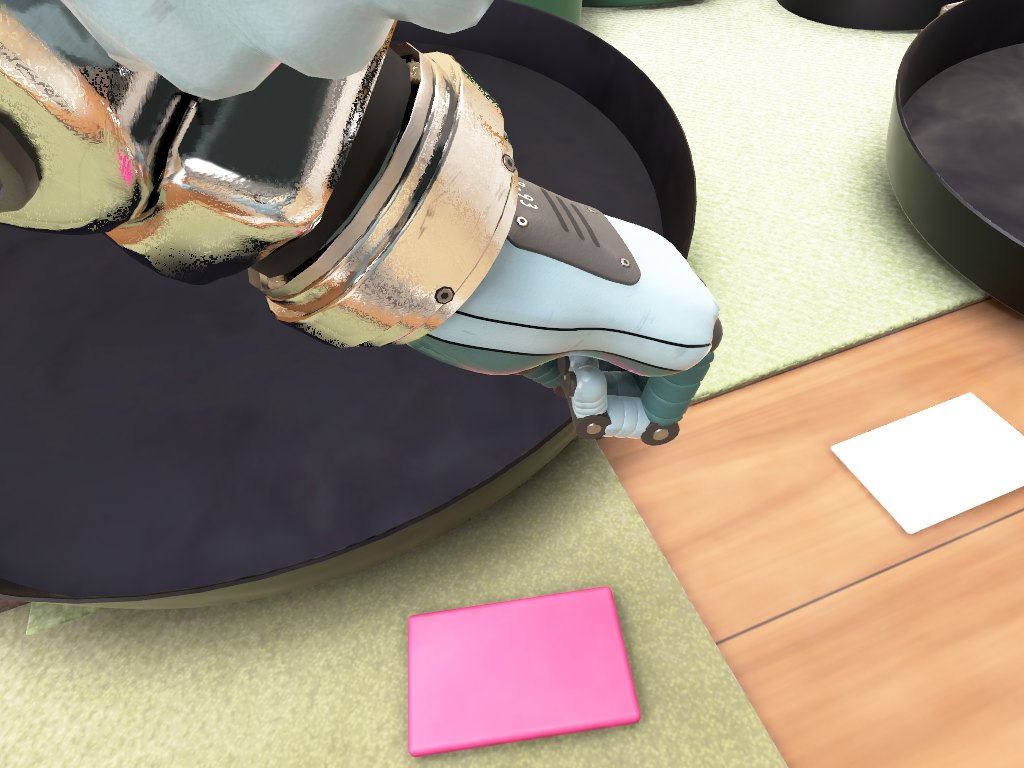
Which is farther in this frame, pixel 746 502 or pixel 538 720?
pixel 746 502

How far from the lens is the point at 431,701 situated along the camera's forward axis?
0.267 metres

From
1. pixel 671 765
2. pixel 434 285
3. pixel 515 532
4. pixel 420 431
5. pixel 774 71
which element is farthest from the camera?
pixel 774 71

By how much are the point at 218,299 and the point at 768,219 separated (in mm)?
429

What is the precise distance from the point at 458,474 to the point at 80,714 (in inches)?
8.22

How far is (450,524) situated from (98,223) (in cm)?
24.2

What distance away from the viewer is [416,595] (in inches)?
12.12

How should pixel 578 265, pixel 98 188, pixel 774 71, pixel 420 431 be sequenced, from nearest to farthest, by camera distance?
pixel 98 188 → pixel 578 265 → pixel 420 431 → pixel 774 71

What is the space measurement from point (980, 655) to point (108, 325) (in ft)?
1.777

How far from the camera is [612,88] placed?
20.86 inches

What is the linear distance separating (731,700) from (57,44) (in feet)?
0.987

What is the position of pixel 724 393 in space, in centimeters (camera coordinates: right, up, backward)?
(13.4, -0.6, -38.5)

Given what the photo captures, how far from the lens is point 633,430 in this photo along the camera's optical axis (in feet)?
0.634

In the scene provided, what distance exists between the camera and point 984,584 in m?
0.292

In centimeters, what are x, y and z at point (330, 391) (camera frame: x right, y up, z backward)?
(-11.5, -0.5, -38.4)

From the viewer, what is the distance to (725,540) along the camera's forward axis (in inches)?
12.55

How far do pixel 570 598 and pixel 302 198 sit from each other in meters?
0.245

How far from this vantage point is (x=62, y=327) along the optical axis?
16.85 inches

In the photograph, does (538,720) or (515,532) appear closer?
(538,720)

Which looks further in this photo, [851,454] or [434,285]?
[851,454]

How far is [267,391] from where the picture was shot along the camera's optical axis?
0.386 metres

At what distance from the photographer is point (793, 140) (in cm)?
57.2

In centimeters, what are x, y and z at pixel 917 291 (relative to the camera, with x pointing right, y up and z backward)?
(28.1, 6.4, -42.2)
